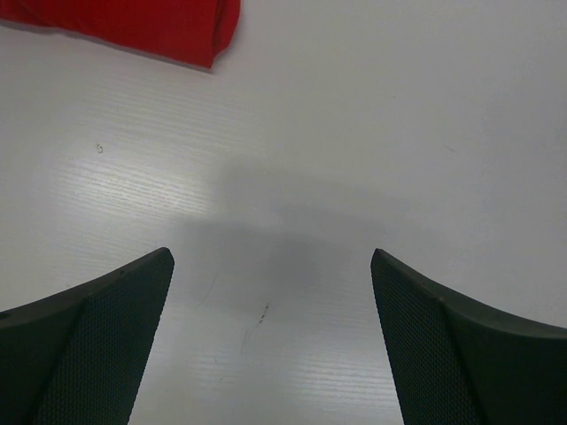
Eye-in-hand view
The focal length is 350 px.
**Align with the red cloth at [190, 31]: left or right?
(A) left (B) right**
A

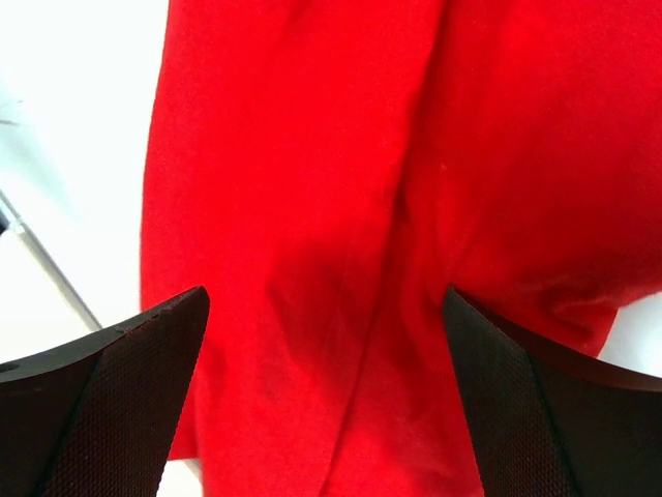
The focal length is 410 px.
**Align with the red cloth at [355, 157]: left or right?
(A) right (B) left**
A

